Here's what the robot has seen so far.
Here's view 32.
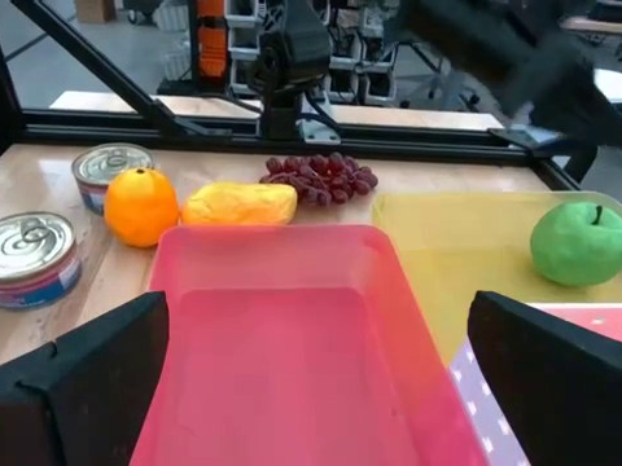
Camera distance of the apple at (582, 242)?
The apple at (582, 242) is at a depth of 15.7 inches.
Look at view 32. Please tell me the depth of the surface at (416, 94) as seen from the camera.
The surface at (416, 94) is at a depth of 117.7 inches.
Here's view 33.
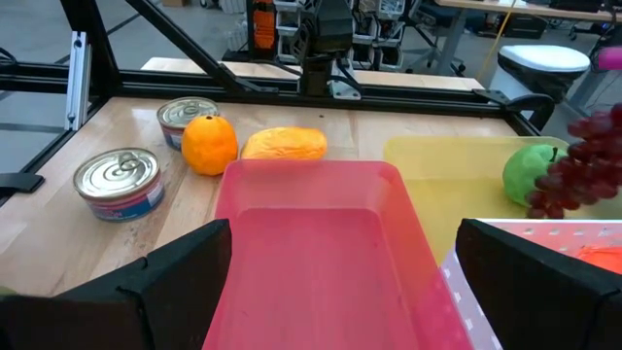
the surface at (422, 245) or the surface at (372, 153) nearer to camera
Of the two, the surface at (422, 245) and the surface at (372, 153), the one nearest the camera is the surface at (422, 245).
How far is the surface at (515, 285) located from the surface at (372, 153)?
The surface at (372, 153) lies at a distance from the surface at (515, 285) of about 16.8 inches.
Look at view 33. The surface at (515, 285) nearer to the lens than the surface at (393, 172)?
Yes
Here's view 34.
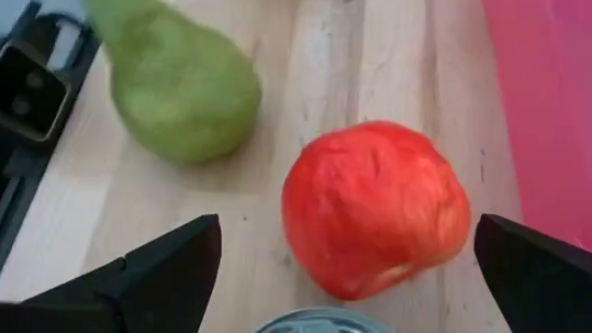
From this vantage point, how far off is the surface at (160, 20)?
The depth of the surface at (160, 20) is 6.0 inches.
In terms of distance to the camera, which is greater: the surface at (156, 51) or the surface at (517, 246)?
Of the surface at (156, 51) and the surface at (517, 246), the camera is farther from the surface at (156, 51).
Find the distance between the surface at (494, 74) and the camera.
The depth of the surface at (494, 74) is 8.6 inches.
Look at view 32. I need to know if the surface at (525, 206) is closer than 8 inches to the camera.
No
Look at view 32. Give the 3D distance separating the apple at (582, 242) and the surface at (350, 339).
The distance separating the apple at (582, 242) and the surface at (350, 339) is roughly 9.1 inches.
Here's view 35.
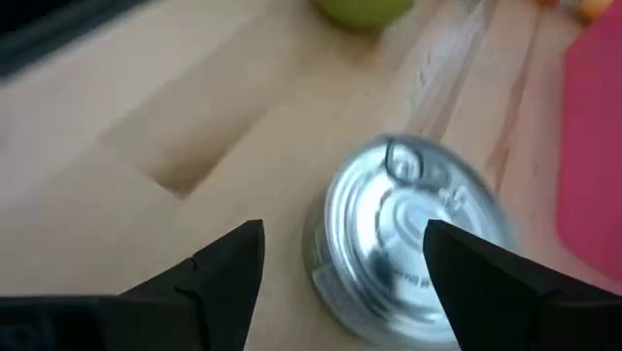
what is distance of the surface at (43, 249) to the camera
The distance between the lens and the surface at (43, 249) is 4.5 inches.
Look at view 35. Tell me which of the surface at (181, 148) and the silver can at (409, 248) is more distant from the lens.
Of the surface at (181, 148) and the silver can at (409, 248), the more remote from the camera is the surface at (181, 148).
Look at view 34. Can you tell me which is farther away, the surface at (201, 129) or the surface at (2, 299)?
Between the surface at (201, 129) and the surface at (2, 299), the one lying at greater depth is the surface at (2, 299).
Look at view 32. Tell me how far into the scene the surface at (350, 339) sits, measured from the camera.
The surface at (350, 339) has a depth from the camera of 14.2 inches.
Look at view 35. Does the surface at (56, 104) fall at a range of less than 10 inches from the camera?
Yes
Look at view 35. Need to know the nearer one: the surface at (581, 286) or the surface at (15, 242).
Out of the surface at (581, 286) and the surface at (15, 242), closest to the camera is the surface at (581, 286).
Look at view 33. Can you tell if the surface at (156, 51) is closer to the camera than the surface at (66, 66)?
No
